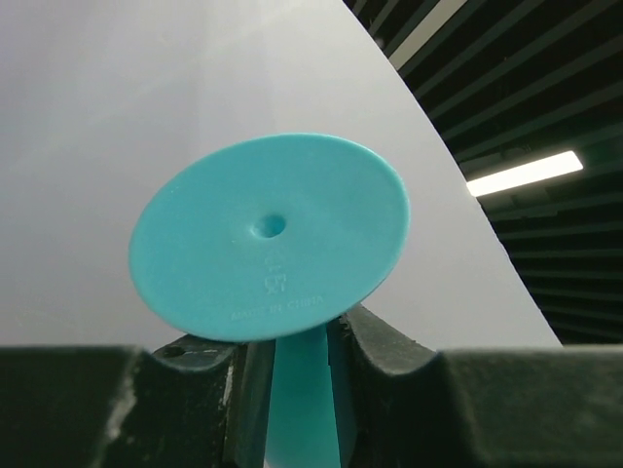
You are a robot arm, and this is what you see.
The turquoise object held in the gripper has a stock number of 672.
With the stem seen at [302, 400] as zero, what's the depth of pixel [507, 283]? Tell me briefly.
Taking the stem seen at [302, 400] as the reference, pixel [507, 283] is farther away by 54.0 centimeters.
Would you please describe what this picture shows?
A dark gripper holds a turquoise object with a round, flat end in front of a plain pale surface, with a lit lamp and a dark slatted ceiling at the upper right.
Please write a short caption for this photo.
Turquoise disc-ended object in a dark gripper
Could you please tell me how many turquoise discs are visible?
There is one turquoise disc.
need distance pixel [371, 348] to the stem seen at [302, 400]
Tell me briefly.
From pixel [371, 348] to the stem seen at [302, 400] it is 4.7 centimeters.
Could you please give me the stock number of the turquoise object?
672
